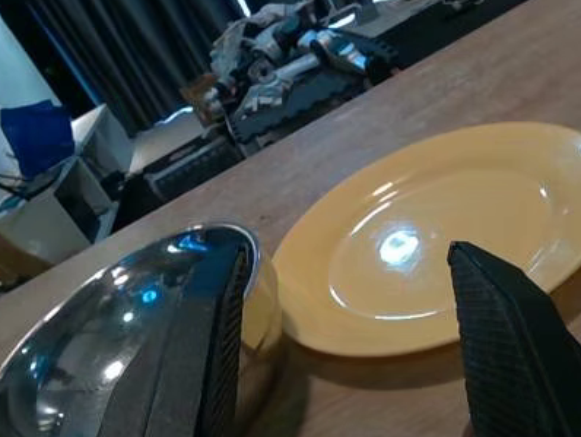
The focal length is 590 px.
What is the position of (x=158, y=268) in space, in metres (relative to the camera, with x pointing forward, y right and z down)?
(0.358, -0.080, 0.030)

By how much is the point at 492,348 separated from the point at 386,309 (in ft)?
0.735

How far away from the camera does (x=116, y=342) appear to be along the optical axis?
13.35 inches

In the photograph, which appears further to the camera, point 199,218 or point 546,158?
point 199,218

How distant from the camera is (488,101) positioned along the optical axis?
47.2 centimetres

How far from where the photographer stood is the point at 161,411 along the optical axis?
7.1 cm

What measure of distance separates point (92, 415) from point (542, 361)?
11.13 inches

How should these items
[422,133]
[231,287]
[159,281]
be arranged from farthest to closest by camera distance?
[422,133], [159,281], [231,287]

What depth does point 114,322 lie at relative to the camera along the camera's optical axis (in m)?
0.346

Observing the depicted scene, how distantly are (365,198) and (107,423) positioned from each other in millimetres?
345

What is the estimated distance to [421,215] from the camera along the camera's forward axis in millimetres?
366

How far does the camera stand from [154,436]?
0.223 ft

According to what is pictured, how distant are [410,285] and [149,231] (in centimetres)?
37.1

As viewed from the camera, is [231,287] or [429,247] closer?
[231,287]

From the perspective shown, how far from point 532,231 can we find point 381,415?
12.0 cm

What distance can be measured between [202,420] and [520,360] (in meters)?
0.042

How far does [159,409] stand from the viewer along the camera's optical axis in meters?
0.071

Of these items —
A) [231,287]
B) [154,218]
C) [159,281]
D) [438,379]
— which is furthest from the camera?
[154,218]

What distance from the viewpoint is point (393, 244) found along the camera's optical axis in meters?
0.356

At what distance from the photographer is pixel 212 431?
75mm

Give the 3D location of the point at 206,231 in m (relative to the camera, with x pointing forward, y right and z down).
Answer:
(0.346, -0.049, 0.007)

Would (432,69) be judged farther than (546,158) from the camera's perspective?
Yes

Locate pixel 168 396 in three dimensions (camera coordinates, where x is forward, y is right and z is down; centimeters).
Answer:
(7.2, -1.5, 2.1)
